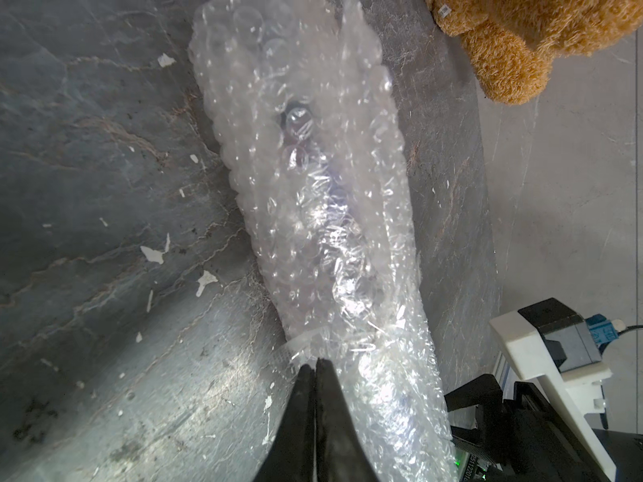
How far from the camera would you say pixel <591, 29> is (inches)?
Its depth is about 8.0 in.

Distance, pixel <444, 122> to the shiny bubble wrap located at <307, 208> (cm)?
Around 31.5 cm.

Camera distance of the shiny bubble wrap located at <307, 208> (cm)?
9.4 cm, roughly.

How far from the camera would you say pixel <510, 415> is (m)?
It's roughly 0.224 m from the lens.

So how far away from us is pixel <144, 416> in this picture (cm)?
Around 10.4 cm.

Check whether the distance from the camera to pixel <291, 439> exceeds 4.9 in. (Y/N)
N

